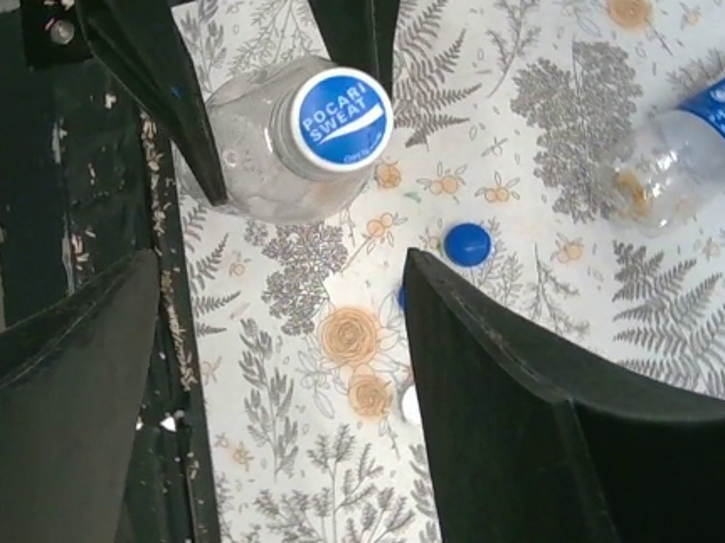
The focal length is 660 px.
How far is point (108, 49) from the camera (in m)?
0.23
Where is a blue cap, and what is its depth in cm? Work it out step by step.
Pixel: (466, 242)
Endpoints: (444, 245), (492, 245)
Span in the image = 492 - 444 = 48 px
Real span ≈ 3.1 cm
Distance from the camera = focal length * real span / span in the image = 660 * 3.1 / 48 = 42.6 cm
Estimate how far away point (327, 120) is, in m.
0.18
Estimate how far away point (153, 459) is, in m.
0.47
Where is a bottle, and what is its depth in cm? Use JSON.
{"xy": [687, 153], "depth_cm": 40.8}
